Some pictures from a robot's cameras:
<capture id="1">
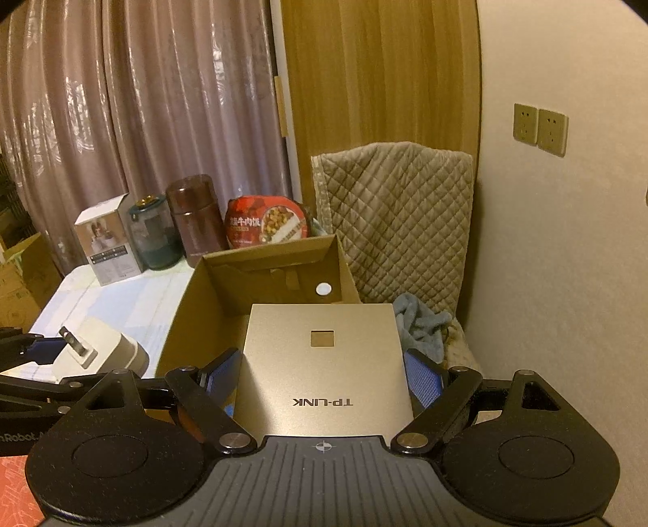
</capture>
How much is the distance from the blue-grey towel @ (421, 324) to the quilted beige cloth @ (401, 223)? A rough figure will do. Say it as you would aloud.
two hundred fifty-nine millimetres
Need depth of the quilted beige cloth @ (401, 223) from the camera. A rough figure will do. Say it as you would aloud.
seven hundred thirty millimetres
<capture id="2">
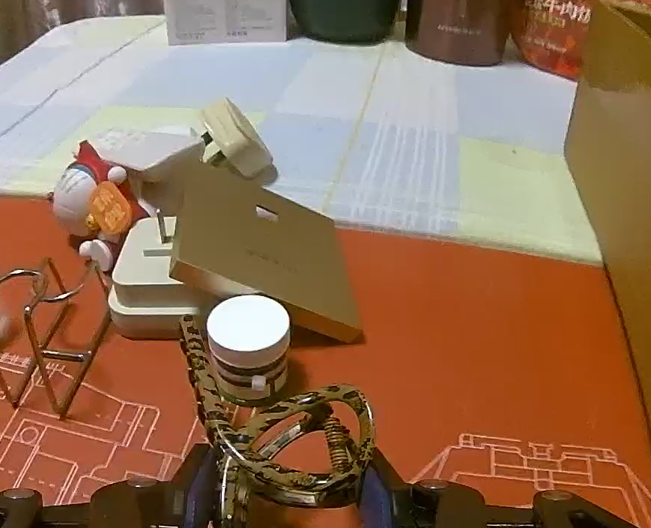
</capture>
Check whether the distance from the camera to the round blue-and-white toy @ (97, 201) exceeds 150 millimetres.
yes
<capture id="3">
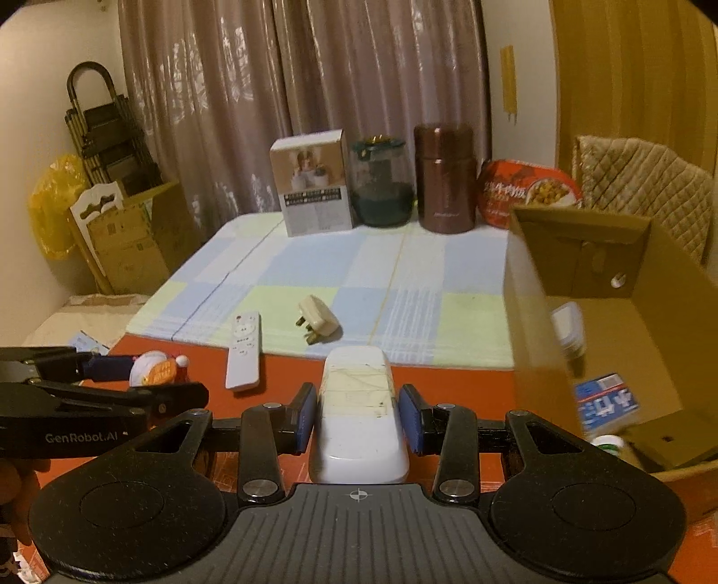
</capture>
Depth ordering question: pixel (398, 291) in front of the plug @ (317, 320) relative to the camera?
no
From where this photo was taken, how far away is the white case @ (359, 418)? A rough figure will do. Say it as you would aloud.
one hundred twenty-four millimetres
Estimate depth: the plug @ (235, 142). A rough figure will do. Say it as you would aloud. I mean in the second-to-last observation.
three hundred twenty-three millimetres
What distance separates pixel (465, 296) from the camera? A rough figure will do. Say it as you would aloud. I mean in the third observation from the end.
nine hundred fifty-six millimetres
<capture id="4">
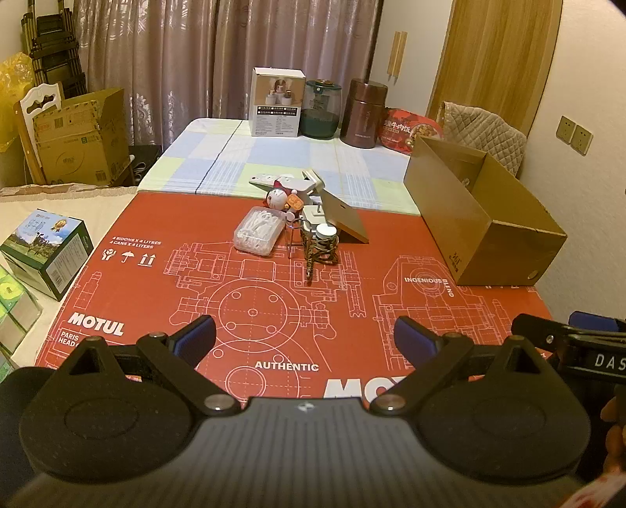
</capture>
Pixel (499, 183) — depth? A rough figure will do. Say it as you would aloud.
five hundred seventy-two millimetres
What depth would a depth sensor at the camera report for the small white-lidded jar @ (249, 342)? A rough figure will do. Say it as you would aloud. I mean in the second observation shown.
one hundred ninety-nine millimetres
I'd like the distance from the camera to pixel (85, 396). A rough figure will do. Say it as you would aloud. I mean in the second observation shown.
two hundred fourteen millimetres
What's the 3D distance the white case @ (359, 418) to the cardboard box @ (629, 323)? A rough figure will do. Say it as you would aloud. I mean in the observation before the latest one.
four hundred sixteen millimetres
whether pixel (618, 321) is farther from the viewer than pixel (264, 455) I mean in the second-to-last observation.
yes
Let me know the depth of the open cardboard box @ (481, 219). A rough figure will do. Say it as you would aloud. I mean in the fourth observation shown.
three hundred sixty-eight millimetres
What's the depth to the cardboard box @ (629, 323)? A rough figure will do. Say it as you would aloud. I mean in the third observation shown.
three hundred thirty-seven millimetres
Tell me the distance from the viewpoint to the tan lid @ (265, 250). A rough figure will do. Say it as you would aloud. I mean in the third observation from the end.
two hundred fifty millimetres
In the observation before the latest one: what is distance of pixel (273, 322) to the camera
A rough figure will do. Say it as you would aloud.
four hundred forty-five millimetres
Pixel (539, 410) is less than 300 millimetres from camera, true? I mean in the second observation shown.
yes
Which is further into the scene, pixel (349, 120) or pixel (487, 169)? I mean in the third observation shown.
pixel (349, 120)
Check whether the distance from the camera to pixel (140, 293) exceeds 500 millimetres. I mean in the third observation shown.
yes
